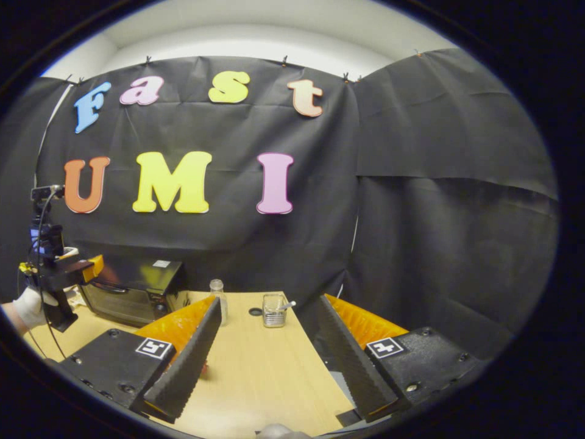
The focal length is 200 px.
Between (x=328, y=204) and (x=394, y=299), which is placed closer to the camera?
(x=394, y=299)

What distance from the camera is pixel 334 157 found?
926 millimetres

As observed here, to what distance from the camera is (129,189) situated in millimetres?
626

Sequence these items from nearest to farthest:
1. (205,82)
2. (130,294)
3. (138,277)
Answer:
(130,294) → (138,277) → (205,82)

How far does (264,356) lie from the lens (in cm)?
39.4

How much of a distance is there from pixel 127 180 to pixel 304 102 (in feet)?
3.18

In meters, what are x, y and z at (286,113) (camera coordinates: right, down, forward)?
(-0.010, -0.596, 0.836)

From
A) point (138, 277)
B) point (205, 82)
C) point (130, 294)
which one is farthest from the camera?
point (205, 82)

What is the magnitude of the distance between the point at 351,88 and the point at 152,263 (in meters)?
1.43

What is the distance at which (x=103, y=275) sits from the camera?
1.153 ft

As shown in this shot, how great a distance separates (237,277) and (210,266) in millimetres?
141

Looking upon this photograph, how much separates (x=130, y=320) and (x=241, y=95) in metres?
1.15

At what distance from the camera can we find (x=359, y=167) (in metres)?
0.94

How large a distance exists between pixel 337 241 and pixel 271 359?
71.2cm

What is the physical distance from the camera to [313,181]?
0.92m

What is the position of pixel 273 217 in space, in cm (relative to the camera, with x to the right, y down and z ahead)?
(-8.6, -1.1, 87.2)

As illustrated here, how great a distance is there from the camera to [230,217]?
810mm

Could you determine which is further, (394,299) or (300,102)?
(300,102)

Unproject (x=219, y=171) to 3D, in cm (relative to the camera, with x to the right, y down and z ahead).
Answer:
(-31.0, -24.2, 78.0)

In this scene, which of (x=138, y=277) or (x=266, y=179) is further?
(x=266, y=179)

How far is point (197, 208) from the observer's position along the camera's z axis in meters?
0.77

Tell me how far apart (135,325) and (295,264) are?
0.76 metres

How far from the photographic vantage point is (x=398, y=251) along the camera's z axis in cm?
71.2
